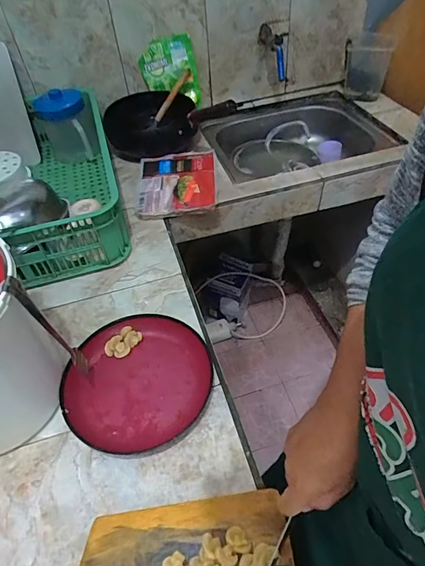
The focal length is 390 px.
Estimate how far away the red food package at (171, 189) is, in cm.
94.5
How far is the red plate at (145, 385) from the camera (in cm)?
59.6
